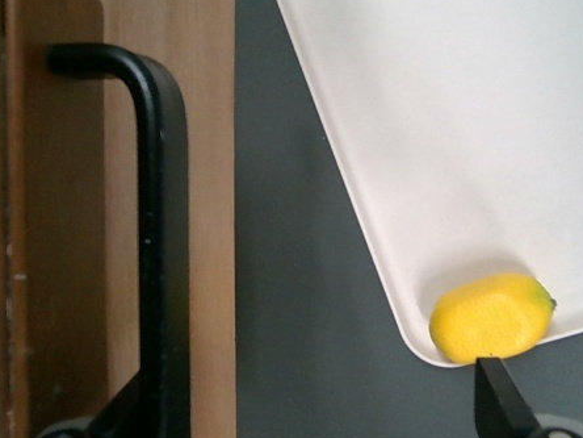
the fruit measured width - 5 centimetres
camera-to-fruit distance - 32 centimetres
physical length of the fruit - 8 centimetres
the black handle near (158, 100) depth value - 12 centimetres
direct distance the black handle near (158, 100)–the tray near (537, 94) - 29 centimetres
